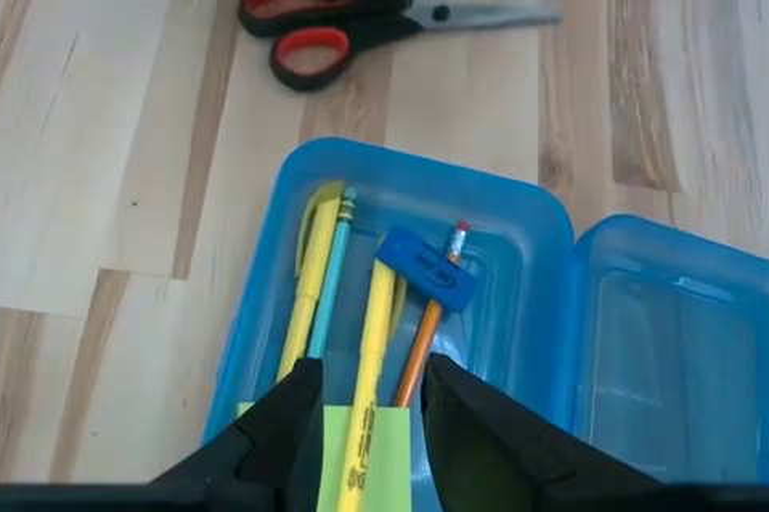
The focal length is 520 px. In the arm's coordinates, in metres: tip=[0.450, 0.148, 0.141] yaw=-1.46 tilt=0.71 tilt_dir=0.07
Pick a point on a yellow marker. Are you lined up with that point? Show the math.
Yellow marker: pixel (371, 353)
Spot straight below the gripper: (337, 434)
Gap right in the image ≈ 0.016 m
Gap up in the image ≈ 0.035 m
Image right, in the arm's axes = (cos(yaw), sin(yaw)) = (cos(-1.46), sin(-1.46)) = (0.111, -0.994)
Image up, in the arm's axes = (-sin(yaw), cos(yaw)) = (0.994, 0.111)
Move = gap right × image right + gap up × image up = 0.016 × (0.111, -0.994) + 0.035 × (0.994, 0.111) = (0.037, -0.012) m
Target = tip + move = (0.450, 0.148) + (0.037, -0.012) = (0.487, 0.136) m
Length of the move = √(0.037² + (-0.012)²) = 0.039 m
Lined up (within 0.02 m)? 0.039 ≥ 0.02, so no
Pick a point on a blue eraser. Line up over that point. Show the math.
Blue eraser: pixel (424, 268)
Spot straight below the gripper: (337, 434)
Gap right in the image ≈ 0.042 m
Gap up in the image ≈ 0.078 m
Image right, in the arm's axes = (cos(yaw), sin(yaw)) = (cos(-1.46), sin(-1.46)) = (0.111, -0.994)
Image up, in the arm's axes = (-sin(yaw), cos(yaw)) = (0.994, 0.111)
Move = gap right × image right + gap up × image up = 0.042 × (0.111, -0.994) + 0.078 × (0.994, 0.111) = (0.082, -0.033) m
Target = tip + move = (0.450, 0.148) + (0.082, -0.033) = (0.532, 0.115) m
Length of the move = √(0.082² + (-0.033)²) = 0.088 m
Lined up before moving (within 0.02 m)? 0.088 ≥ 0.02, so no
